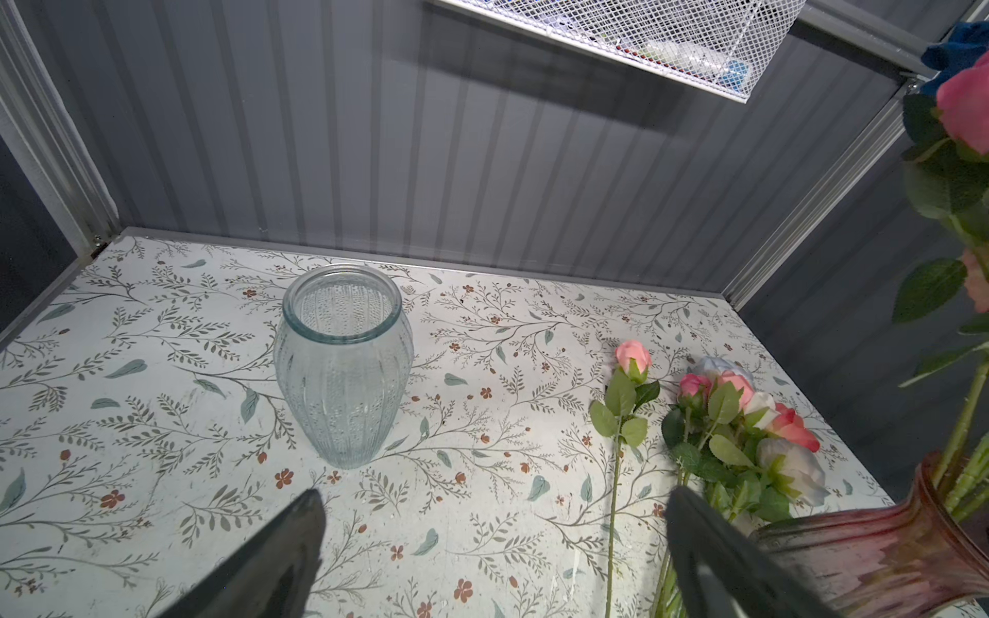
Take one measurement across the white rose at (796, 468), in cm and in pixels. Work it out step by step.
True size ≈ 6.1 cm
Edges: (774, 484), (814, 456)
Apparent size = √((814 − 774)² + (484 − 456)²) = 49 px
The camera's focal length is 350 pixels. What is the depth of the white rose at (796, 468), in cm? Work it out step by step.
Distance from the camera = focal length × true size ÷ apparent size = 350 × 6.1 ÷ 49 = 43.6 cm
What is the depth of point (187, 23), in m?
0.392
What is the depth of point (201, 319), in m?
0.429
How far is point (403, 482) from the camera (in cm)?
36.2
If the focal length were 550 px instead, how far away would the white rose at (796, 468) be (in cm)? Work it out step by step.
Distance from the camera = focal length × true size ÷ apparent size = 550 × 6.1 ÷ 49 = 68.5 cm
